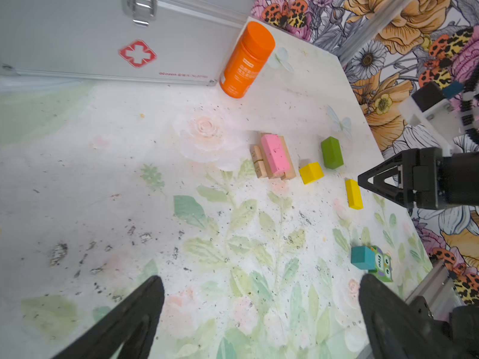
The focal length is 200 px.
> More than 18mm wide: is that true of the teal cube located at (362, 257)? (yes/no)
yes
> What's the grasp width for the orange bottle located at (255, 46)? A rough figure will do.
The physical width of the orange bottle located at (255, 46) comes out to 5cm.
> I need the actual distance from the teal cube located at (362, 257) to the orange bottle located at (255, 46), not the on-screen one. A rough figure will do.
distance from the teal cube located at (362, 257) to the orange bottle located at (255, 46) is roughly 38cm
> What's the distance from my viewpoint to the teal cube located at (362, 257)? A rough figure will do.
The depth of the teal cube located at (362, 257) is 37cm.
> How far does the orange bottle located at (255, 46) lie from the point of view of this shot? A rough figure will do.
The distance from the camera to the orange bottle located at (255, 46) is 30cm.
